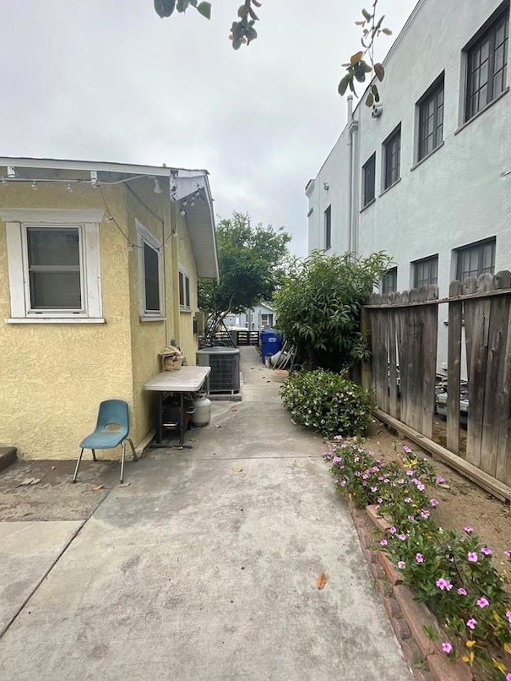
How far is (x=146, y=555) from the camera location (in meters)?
2.32

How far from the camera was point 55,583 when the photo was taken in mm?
2089

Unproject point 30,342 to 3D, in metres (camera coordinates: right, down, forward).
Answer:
(-2.61, 0.02, 3.79)

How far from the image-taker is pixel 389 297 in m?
4.67

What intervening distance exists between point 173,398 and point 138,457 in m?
1.02

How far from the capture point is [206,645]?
1682 mm

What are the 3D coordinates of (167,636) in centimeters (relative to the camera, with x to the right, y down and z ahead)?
(-47, 157, 173)

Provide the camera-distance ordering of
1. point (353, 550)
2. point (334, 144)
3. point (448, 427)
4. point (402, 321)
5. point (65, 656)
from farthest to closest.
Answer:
point (334, 144)
point (402, 321)
point (448, 427)
point (353, 550)
point (65, 656)

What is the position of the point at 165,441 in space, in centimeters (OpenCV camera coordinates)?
(-125, 140, 452)

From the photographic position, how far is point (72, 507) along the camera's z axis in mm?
2952

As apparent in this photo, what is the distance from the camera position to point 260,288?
1631cm

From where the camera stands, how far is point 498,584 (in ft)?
5.19

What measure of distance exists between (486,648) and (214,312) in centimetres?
1747

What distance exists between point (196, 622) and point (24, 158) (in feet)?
13.2

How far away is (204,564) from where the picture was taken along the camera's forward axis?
2.22 metres

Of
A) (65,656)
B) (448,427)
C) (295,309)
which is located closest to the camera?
(65,656)

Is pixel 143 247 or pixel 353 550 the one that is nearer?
pixel 353 550

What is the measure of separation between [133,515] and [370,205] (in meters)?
9.32

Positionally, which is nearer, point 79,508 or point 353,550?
point 353,550

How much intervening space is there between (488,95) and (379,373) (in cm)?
470

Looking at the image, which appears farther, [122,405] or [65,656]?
[122,405]

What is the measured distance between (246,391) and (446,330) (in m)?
4.36

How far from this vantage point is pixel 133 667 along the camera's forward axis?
62.0 inches
